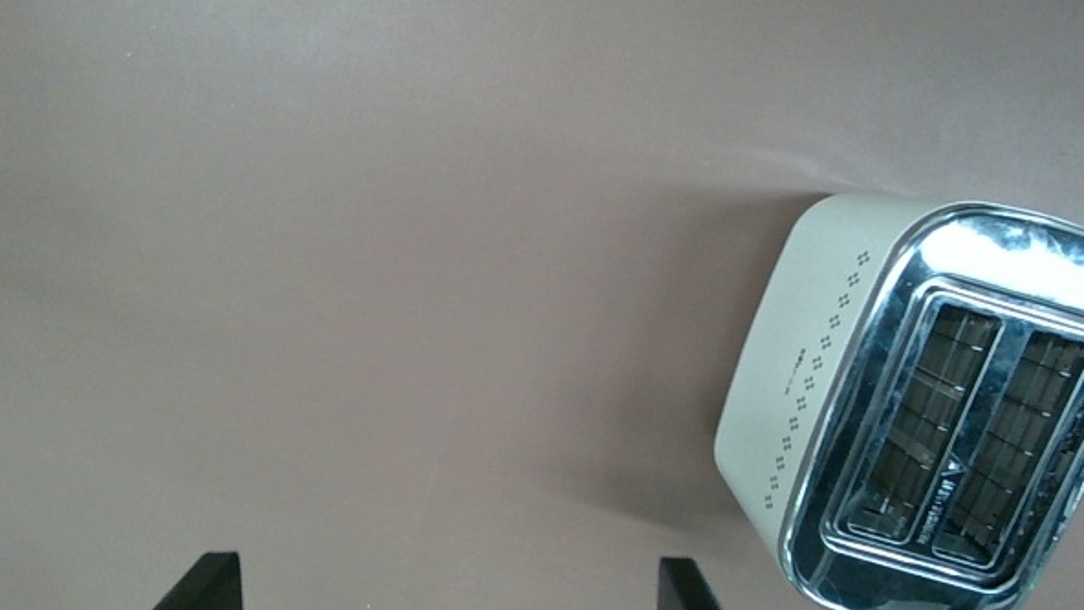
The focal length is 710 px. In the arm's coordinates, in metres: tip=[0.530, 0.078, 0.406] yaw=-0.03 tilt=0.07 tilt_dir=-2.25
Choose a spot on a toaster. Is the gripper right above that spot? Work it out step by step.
Toaster: pixel (903, 425)
Where the gripper would land: (506, 299)
Error right in the image: about 0.242 m
Error up in the image: about -0.056 m
Image right, in the arm's axes = (cos(yaw), sin(yaw)) = (cos(-0.03), sin(-0.03)) = (1.000, -0.030)
Image up, in the arm's axes = (-sin(yaw), cos(yaw)) = (0.030, 1.000)
Move = error right * image right + error up * image up = 0.242 * (1.000, -0.030) + (-0.056) * (0.030, 1.000) = (0.240, -0.063) m
New position = tip + move = (0.530, 0.078) + (0.240, -0.063) = (0.770, 0.015) m
Distance to move = sqrt(0.240^2 + (-0.063)^2) = 0.248 m
Lined up (within 0.02 m)? 0.248 >= 0.02, so no
